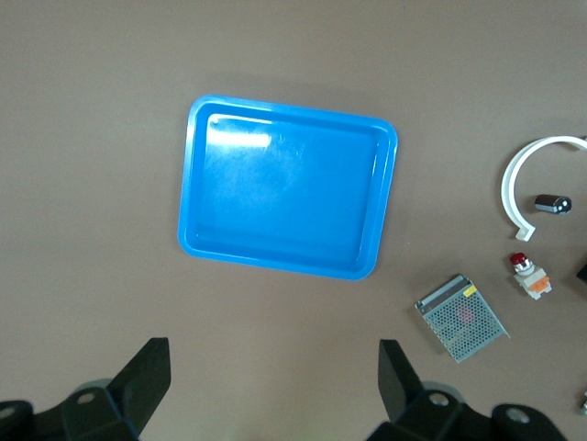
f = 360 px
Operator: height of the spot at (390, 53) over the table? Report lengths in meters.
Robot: It's 0.000 m up.
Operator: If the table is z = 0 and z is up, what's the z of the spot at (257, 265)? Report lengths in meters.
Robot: Its height is 0.028 m.
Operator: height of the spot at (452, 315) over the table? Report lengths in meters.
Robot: Its height is 0.036 m.
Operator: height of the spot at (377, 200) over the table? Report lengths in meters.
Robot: It's 0.024 m up.
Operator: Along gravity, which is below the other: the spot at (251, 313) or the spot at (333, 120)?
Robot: The spot at (251, 313) is lower.
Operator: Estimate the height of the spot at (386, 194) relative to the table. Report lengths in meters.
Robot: It's 0.029 m up.
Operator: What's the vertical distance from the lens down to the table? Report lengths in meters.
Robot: It's 0.606 m up.
